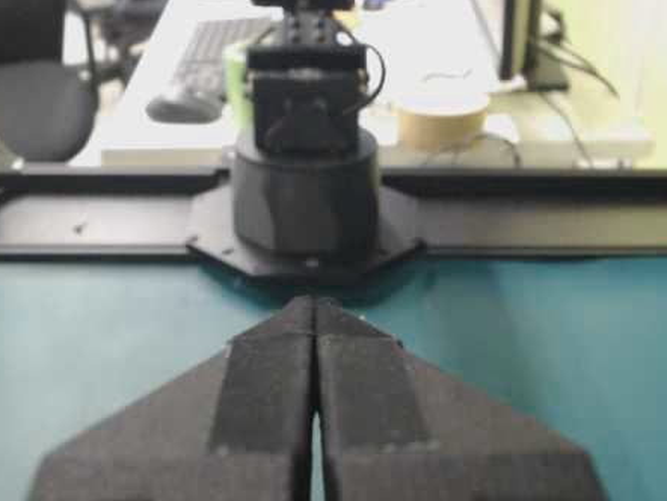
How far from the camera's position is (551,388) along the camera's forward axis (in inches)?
21.68

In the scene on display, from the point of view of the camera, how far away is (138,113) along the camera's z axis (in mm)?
1072

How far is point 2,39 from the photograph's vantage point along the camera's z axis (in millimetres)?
1967

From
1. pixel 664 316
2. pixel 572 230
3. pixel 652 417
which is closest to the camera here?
pixel 652 417

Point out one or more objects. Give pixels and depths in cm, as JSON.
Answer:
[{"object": "black frame rail", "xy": [560, 218], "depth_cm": 75.5}]

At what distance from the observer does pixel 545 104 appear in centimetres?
112.0

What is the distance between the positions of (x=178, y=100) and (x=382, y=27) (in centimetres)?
42.5

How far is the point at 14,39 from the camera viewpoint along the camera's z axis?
197.4cm

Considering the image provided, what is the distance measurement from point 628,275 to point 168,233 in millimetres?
335

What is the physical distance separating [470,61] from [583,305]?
0.672m

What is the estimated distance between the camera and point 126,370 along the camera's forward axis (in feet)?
1.910

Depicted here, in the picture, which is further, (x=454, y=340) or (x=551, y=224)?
(x=551, y=224)

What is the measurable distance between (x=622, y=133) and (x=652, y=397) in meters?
0.552

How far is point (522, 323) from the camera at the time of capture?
614 mm

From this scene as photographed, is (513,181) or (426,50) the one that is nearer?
(513,181)

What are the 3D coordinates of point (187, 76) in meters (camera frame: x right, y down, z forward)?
(-0.174, -0.208, 1.180)

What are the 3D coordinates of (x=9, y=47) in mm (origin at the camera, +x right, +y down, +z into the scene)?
(-649, -407, 1977)

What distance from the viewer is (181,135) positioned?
1017 millimetres
